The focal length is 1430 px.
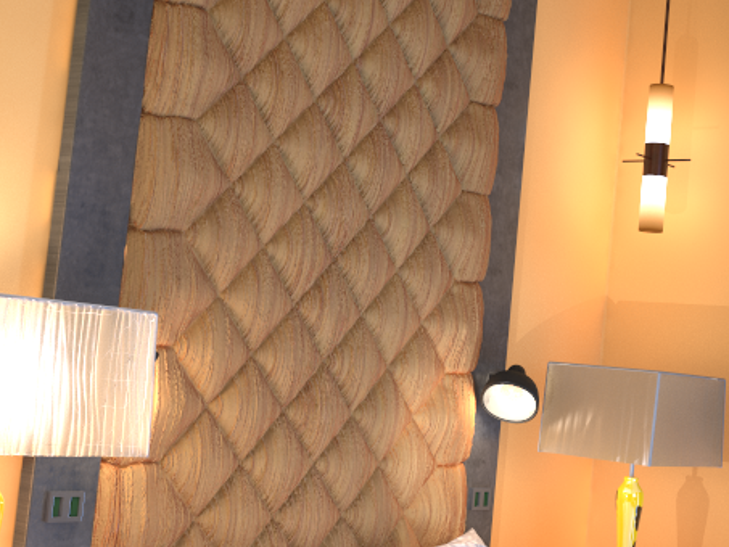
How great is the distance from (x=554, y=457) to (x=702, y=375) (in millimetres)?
607

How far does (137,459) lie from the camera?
3574 millimetres

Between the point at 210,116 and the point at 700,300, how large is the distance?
2.23m

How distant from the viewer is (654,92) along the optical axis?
5.10m

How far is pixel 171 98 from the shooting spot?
142 inches

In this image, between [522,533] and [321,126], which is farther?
[522,533]

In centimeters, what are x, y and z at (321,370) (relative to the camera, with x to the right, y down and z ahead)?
(-12, 28, 409)

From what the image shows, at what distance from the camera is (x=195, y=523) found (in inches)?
148

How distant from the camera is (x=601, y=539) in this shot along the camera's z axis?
17.5 feet

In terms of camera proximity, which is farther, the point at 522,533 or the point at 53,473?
the point at 522,533

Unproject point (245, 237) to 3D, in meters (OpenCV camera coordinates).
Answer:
(-0.32, -0.10, 3.81)

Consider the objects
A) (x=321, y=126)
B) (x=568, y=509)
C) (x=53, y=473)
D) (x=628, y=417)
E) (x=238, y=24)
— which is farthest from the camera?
(x=568, y=509)

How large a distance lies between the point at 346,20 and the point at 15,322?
1.76 metres

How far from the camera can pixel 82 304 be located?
2801 millimetres

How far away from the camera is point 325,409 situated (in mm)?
4070

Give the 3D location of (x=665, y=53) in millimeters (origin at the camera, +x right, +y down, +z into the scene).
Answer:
(1090, -796, 5134)

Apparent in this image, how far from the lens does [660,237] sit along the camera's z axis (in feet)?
17.4

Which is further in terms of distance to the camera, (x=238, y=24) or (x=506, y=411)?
(x=506, y=411)

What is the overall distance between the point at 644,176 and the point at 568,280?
47 cm

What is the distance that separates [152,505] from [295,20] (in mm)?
1373

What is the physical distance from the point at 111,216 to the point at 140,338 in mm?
685

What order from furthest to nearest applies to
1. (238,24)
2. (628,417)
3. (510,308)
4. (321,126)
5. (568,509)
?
1. (568,509)
2. (510,308)
3. (628,417)
4. (321,126)
5. (238,24)

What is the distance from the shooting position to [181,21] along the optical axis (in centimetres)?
361
